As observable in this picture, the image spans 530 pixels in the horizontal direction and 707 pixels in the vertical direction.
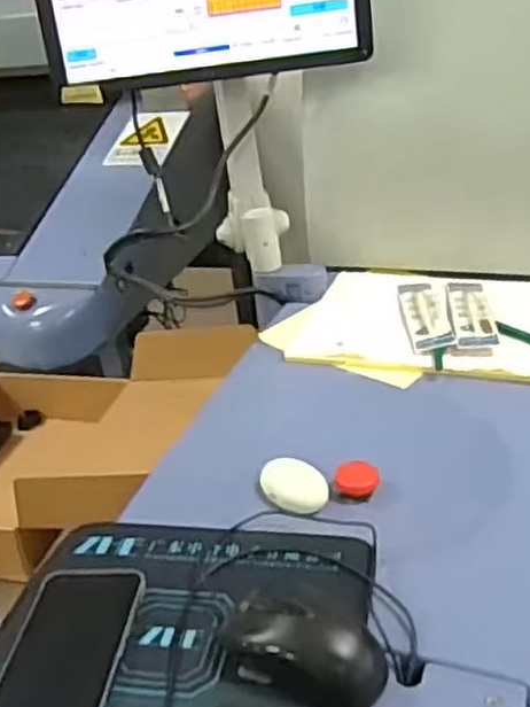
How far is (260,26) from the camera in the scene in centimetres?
88.7

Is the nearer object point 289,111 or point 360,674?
point 360,674

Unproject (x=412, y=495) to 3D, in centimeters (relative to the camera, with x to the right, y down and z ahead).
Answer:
(12.6, 12.0, 69.5)

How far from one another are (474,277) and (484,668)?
608 mm

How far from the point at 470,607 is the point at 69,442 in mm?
935

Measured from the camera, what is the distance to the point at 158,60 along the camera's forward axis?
2.939 feet

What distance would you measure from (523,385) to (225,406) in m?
0.299

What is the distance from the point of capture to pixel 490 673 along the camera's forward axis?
511 millimetres

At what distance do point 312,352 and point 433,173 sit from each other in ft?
1.187

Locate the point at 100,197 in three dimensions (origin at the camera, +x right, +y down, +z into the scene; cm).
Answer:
(-38.4, -36.3, 181.8)

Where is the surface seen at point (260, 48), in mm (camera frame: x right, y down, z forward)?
(-5, -357, 897)

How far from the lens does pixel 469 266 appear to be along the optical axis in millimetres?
1075

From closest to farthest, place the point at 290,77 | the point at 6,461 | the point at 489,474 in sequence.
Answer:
the point at 489,474
the point at 290,77
the point at 6,461

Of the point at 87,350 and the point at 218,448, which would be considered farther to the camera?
the point at 87,350

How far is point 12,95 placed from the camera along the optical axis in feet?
7.979

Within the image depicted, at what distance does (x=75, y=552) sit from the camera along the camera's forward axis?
2.097ft

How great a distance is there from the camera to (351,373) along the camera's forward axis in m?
0.842

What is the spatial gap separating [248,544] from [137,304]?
1.238m

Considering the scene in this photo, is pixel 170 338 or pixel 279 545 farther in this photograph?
pixel 170 338

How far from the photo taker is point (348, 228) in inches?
43.57

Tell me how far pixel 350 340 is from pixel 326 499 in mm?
238

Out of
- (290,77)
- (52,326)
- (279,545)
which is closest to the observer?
(279,545)

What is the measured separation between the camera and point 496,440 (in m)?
0.731
